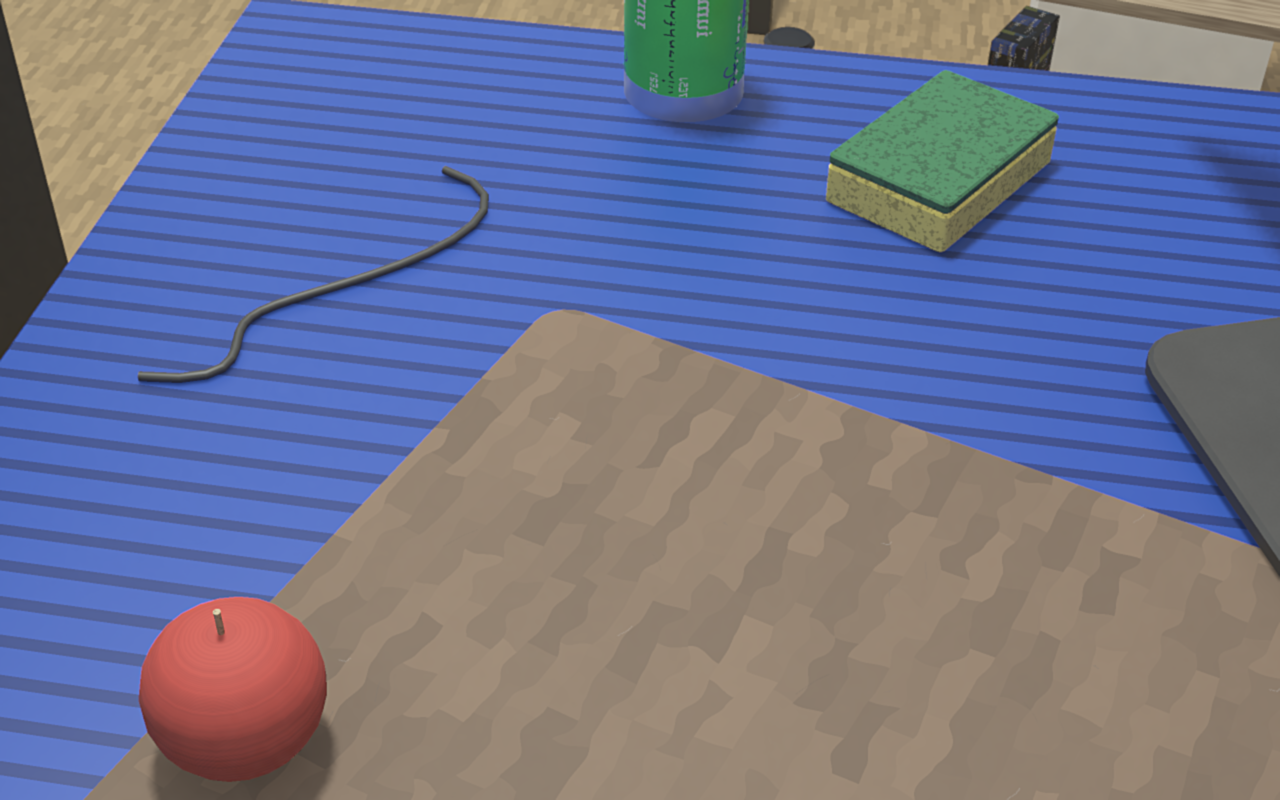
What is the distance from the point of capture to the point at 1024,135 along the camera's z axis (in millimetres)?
857

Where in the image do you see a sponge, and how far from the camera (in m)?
(941, 159), 0.840 m

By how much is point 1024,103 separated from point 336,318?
14.40 inches

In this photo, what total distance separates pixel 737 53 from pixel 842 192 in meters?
0.109

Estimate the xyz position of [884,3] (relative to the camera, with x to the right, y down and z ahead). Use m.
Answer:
(0.394, -0.638, 2.772)

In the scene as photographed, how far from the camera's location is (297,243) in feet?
2.727

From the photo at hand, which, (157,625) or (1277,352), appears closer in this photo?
(157,625)

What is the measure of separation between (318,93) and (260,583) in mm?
360

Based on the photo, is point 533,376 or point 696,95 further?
point 696,95

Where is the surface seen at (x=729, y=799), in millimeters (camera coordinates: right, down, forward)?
(31, 137, 589)

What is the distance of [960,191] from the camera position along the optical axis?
0.819 metres

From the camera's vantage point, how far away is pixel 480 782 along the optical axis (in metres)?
0.593

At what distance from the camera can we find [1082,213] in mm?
857

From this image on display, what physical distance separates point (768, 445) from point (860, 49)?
6.688 feet

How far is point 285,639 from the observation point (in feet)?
1.879

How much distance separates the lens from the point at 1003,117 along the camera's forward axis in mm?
869

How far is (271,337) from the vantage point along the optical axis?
0.777 metres
